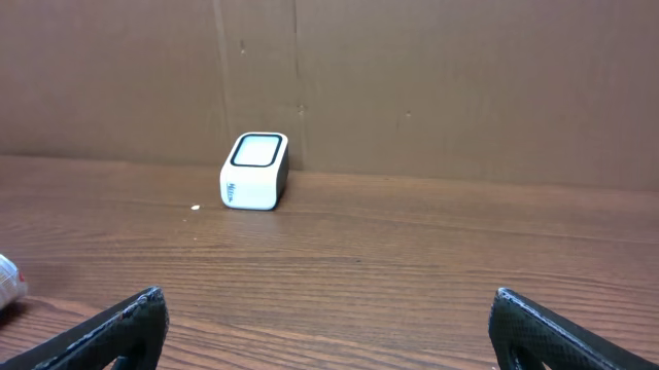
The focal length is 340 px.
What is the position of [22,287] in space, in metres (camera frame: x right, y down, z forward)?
(-0.300, 0.102, 0.326)

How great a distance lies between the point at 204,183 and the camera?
617mm

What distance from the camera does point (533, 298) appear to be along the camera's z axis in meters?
0.343

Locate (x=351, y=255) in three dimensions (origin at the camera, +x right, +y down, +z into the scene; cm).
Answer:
(3.1, 8.9, 41.4)

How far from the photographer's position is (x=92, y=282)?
0.377m

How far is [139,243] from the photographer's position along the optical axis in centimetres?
44.5

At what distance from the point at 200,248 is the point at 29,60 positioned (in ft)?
2.017

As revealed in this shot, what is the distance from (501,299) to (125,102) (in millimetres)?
775

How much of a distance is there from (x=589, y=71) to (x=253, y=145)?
21.16 inches

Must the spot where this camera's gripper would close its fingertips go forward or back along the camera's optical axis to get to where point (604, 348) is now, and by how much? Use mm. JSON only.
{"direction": "back", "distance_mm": 34}

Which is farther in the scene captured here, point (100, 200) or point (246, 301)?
point (100, 200)

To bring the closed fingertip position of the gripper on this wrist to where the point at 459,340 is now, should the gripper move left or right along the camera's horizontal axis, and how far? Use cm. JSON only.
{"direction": "right", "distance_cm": 12.0}

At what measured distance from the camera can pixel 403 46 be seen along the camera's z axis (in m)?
0.542

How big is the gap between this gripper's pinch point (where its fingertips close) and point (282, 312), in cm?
26.0

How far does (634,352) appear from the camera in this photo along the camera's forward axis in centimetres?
28.7

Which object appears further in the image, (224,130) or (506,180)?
(224,130)

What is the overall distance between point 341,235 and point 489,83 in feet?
1.149

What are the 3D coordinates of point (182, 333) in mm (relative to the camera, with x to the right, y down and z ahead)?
(-135, 141, 311)

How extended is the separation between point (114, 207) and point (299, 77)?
377mm

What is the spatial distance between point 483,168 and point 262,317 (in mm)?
468

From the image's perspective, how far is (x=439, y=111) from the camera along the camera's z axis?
1.884 feet

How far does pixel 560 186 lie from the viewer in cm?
57.9

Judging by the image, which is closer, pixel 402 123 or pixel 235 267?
pixel 235 267

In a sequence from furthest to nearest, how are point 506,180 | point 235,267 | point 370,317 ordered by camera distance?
point 506,180 > point 235,267 > point 370,317

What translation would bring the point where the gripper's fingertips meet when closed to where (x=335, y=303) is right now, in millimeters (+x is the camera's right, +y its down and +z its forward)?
(9, 89, 248)

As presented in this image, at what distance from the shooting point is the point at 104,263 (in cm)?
40.7

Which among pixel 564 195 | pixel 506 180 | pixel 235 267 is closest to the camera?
pixel 235 267
